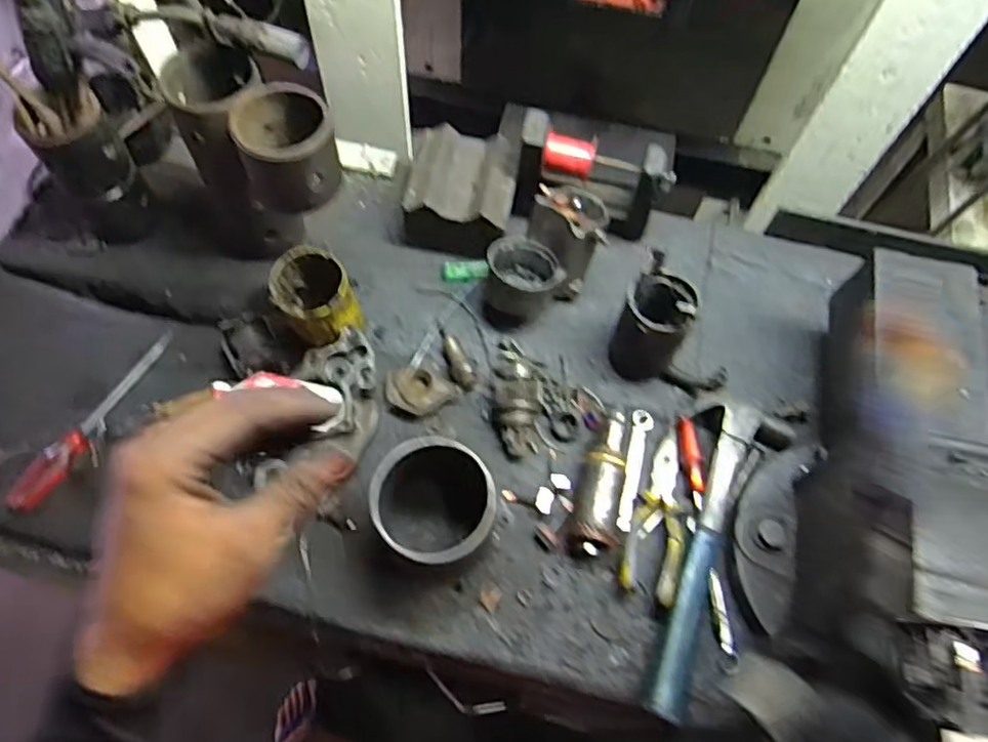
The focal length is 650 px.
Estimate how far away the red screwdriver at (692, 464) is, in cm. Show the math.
Edges: (681, 416), (700, 511)
Real size parallel to the image plane ≈ 10.2 cm
Size in pixels = √((700 - 681)² + (511 - 416)²) = 97 px
Depth = focal length · real size / size in pixels = 650 · 10.2 / 97 = 68.4 cm
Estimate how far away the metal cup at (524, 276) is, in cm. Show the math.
Edges: (516, 235), (515, 328)
Real size parallel to the image plane ≈ 10.6 cm
Size in pixels = √((516 - 515)² + (328 - 235)²) = 93 px
Depth = focal length · real size / size in pixels = 650 · 10.6 / 93 = 74.1 cm
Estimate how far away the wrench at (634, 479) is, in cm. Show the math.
Edges: (644, 409), (626, 533)
Real size parallel to the image plane ≈ 13.2 cm
Size in pixels = √((644 - 626)² + (533 - 409)²) = 125 px
Depth = focal length · real size / size in pixels = 650 · 13.2 / 125 = 68.6 cm
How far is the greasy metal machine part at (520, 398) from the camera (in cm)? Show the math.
Edges: (514, 341), (511, 459)
Real size parallel to the image plane ≈ 12.8 cm
Size in pixels = √((514 - 511)² + (459 - 341)²) = 118 px
Depth = focal length · real size / size in pixels = 650 · 12.8 / 118 = 70.5 cm
